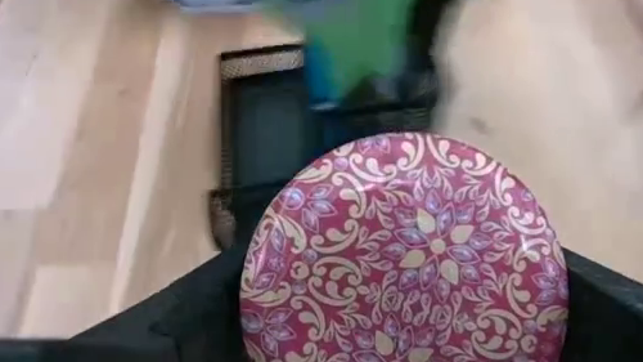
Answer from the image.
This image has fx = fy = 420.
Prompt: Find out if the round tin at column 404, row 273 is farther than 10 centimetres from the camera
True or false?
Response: False.

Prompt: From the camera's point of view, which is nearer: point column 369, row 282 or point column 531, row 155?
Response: Point column 369, row 282.

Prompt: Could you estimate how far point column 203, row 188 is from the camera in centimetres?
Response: 25.4 centimetres.

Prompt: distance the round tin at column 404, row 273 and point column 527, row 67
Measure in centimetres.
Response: 25.0 centimetres.

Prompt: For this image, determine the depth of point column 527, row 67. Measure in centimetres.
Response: 27.4 centimetres.

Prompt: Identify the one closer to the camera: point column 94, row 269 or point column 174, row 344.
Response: Point column 174, row 344.

